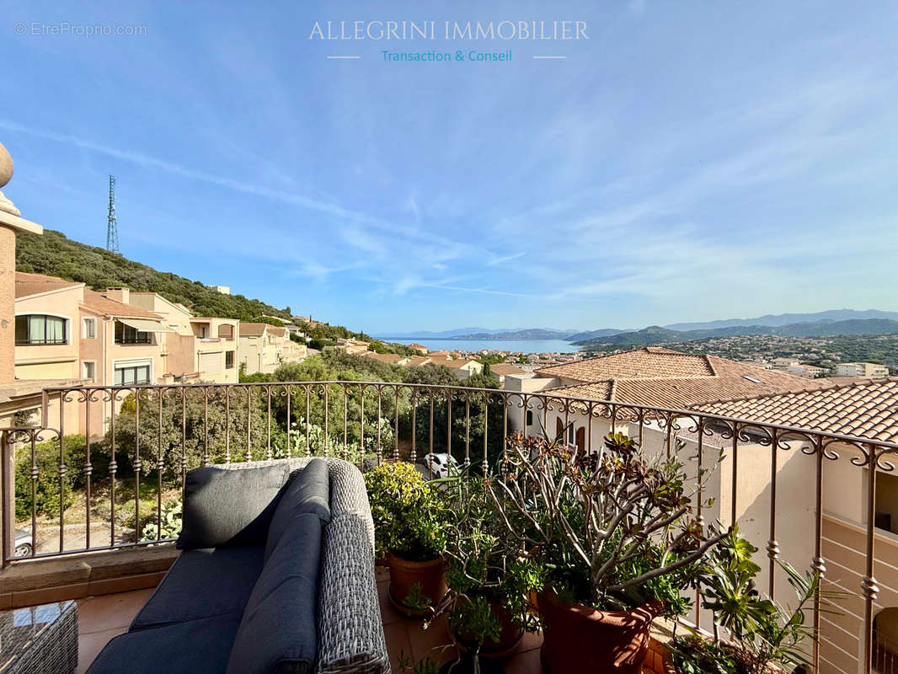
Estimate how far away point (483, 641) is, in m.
1.688
